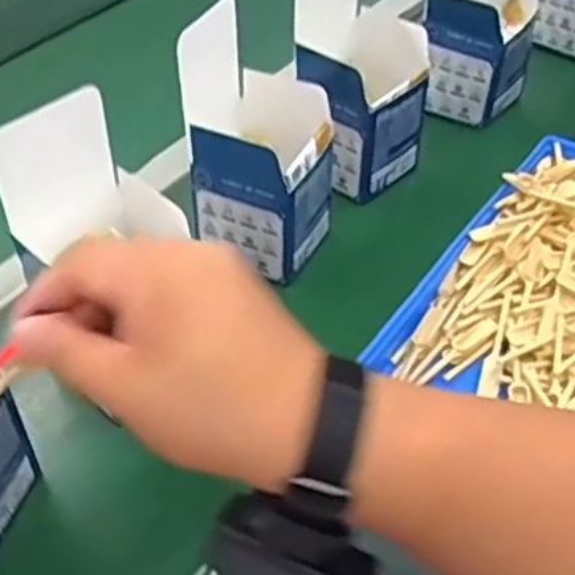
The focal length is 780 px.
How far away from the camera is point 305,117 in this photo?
0.575 meters

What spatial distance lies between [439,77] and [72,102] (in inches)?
16.14

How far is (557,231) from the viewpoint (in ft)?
1.884

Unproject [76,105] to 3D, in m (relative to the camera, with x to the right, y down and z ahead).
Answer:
(-0.126, -0.109, 0.455)

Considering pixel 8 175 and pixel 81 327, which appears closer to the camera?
pixel 81 327

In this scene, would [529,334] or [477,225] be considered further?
[477,225]

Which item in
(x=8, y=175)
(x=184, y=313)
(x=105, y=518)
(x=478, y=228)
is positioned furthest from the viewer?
(x=478, y=228)

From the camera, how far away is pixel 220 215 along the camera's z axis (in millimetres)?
575

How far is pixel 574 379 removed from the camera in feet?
1.606

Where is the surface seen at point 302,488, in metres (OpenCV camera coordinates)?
(0.005, 0.074, 0.287)

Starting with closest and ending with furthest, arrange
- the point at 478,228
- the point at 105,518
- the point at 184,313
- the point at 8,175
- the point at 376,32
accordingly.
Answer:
the point at 184,313 < the point at 8,175 < the point at 105,518 < the point at 478,228 < the point at 376,32

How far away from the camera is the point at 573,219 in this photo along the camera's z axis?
1.862 feet

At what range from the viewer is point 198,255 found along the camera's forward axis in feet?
0.975

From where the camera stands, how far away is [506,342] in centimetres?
51.6

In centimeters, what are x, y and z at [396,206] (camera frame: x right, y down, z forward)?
(9.2, -7.0, 67.2)

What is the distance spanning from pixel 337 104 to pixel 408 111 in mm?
64

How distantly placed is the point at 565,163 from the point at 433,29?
19.3 centimetres

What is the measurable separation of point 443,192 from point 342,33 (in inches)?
6.41

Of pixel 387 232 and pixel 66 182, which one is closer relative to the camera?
pixel 66 182

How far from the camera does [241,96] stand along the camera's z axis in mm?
589

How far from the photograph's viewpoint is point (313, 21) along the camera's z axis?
2.035ft

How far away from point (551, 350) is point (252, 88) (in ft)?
0.924

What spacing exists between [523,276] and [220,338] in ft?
1.043
